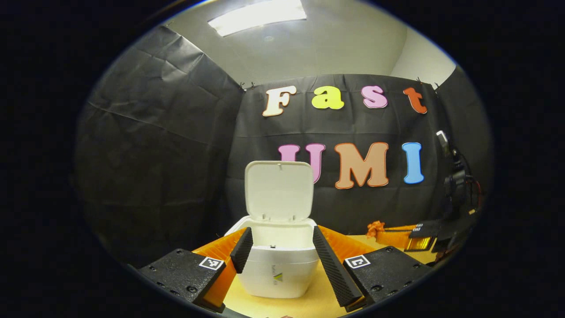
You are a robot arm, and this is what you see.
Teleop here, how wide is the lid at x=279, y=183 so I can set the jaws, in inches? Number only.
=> 8
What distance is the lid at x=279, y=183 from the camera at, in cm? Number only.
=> 39
